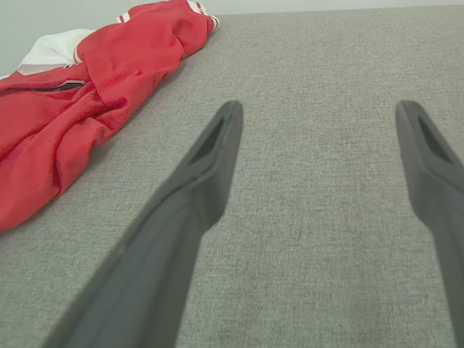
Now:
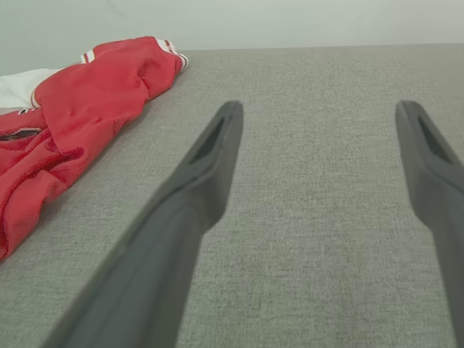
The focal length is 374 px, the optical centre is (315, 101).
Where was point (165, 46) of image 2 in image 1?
[196, 8]
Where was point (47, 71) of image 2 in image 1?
[87, 31]
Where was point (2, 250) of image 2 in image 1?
[56, 188]
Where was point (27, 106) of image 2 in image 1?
[70, 62]
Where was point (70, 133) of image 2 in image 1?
[113, 85]
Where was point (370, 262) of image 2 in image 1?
[405, 200]
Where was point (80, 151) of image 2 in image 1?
[123, 101]
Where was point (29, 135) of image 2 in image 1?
[75, 87]
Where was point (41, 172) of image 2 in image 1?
[88, 119]
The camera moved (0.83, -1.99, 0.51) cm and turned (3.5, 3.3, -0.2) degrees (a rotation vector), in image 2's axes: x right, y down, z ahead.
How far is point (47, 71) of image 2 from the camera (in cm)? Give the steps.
Match in image 1: (87, 31)
Lens distortion: too large to triangulate
Estimated depth ≈ 34.5 cm
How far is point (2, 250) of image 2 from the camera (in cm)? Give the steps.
Match in image 1: (56, 188)
Lens distortion: too large to triangulate
Estimated depth ≈ 21.1 cm
